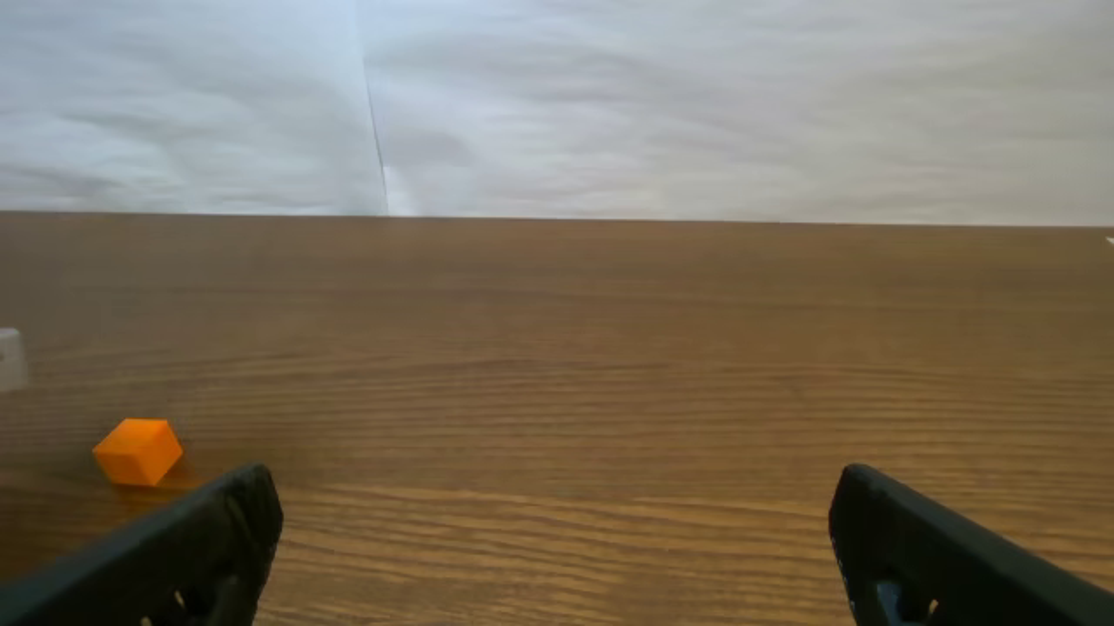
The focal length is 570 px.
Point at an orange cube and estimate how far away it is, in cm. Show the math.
Location: (138, 451)
Edge pixels: (111, 481), (168, 425)
Size in pixels = √((168 - 111)² + (481 - 425)²) = 80 px
True size ≈ 4.4 cm
Distance = focal length · true size / size in pixels = 570 · 4.4 / 80 = 31.4 cm
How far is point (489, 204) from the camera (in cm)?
63.6
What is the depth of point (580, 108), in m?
0.57
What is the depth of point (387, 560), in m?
0.28
